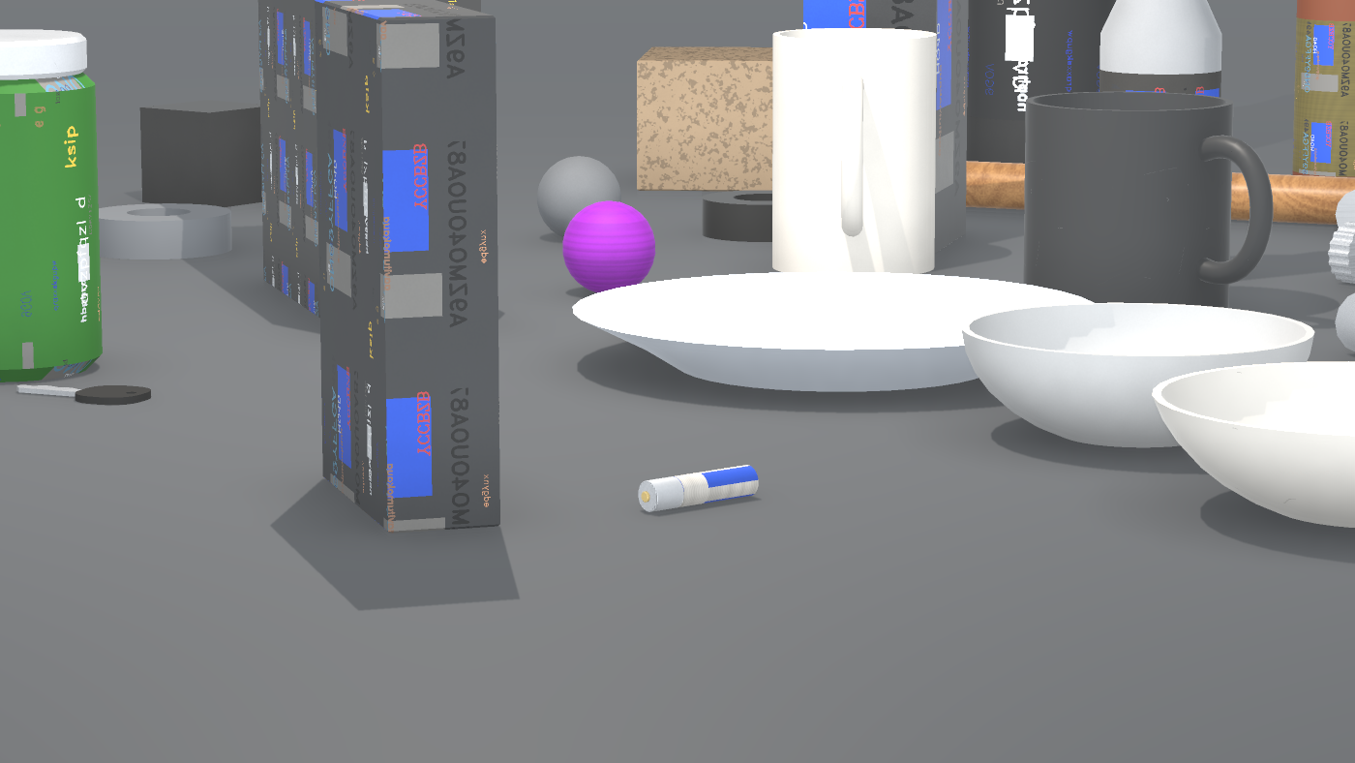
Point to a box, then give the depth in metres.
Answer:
(705,119), 2.141 metres

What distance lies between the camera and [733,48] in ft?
7.271

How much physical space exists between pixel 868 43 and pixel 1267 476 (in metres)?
0.609

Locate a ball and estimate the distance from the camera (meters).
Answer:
[609,246], 1.726 meters

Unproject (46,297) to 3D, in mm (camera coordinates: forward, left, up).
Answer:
(1508, 250, 33)

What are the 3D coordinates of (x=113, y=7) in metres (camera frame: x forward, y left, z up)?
(3.629, 0.537, 0.356)

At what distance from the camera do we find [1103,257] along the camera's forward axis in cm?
165.4

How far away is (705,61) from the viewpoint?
84.08 inches

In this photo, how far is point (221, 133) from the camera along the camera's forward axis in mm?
2069

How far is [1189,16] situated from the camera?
1.757 m

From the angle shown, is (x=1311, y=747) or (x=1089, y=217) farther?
(x=1089, y=217)

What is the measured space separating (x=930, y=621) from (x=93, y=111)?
55.1 centimetres

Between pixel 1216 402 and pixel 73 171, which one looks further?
pixel 73 171

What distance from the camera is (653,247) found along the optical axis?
1.741 m

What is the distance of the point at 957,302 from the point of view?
5.305ft

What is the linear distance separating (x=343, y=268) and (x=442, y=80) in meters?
0.092

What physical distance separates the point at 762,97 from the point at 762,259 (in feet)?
0.950

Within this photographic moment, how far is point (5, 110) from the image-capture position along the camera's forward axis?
149.0 cm

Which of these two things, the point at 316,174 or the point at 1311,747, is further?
the point at 316,174
